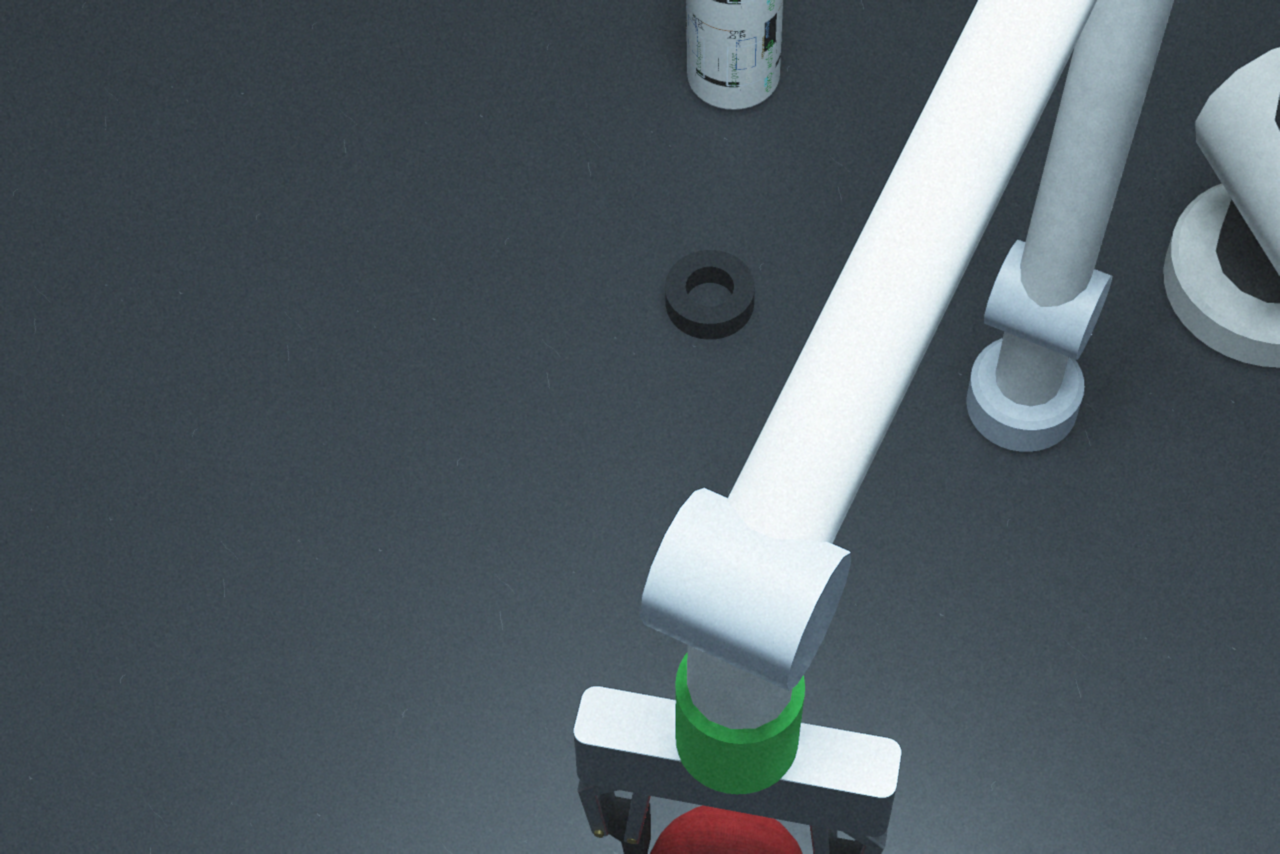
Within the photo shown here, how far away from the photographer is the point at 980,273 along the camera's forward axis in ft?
4.545

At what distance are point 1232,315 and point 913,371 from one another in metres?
0.627

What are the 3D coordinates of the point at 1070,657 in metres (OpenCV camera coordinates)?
(0.259, 0.138, 1.240)

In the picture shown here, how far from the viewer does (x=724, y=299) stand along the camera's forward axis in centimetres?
138.1

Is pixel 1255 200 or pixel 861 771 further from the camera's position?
pixel 1255 200

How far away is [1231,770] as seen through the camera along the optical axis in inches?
47.28

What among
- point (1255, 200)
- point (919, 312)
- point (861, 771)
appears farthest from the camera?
point (1255, 200)

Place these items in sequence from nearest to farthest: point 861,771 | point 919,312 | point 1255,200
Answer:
point 919,312, point 861,771, point 1255,200

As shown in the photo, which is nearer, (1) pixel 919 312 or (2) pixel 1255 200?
(1) pixel 919 312

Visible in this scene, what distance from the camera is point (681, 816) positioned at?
95.0 centimetres

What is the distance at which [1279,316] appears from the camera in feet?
4.327

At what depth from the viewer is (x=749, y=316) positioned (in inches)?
53.90

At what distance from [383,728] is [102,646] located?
0.606ft

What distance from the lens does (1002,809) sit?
119.3 cm

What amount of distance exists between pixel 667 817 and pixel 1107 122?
1.520 feet

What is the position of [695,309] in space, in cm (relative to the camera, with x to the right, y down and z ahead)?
(3.6, -7.7, 135.4)

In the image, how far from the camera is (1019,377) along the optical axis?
126.7 cm

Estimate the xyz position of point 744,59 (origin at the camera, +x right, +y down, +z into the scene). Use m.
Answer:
(0.072, -0.252, 1.413)

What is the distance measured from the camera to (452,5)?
59.91 inches

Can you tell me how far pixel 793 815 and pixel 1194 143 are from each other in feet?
2.467

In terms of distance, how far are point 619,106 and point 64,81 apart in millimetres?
404

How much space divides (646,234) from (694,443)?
16.9 cm

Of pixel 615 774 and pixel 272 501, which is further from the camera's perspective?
pixel 272 501
